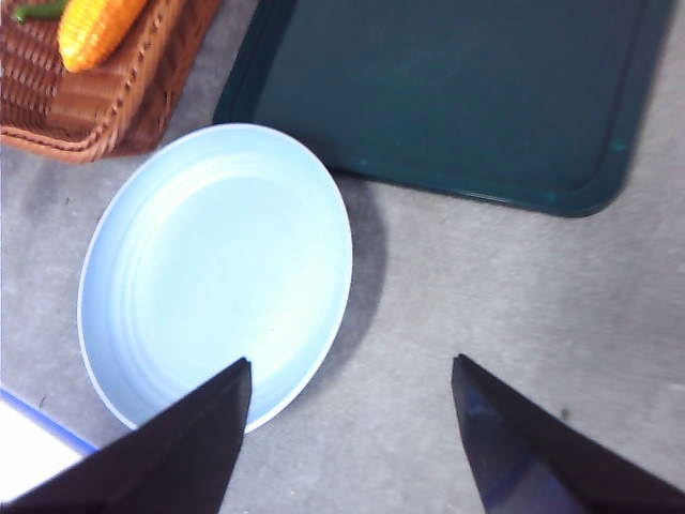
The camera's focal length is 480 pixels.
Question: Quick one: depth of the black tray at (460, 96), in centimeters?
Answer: 28.4 cm

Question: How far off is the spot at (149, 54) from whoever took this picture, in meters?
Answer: 0.310 m

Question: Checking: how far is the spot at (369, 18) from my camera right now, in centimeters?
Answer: 32.5 cm

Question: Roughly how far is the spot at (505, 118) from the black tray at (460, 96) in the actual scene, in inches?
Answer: 1.2 in

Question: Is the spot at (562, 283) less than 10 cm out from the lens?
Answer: No

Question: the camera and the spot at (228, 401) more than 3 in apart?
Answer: Yes

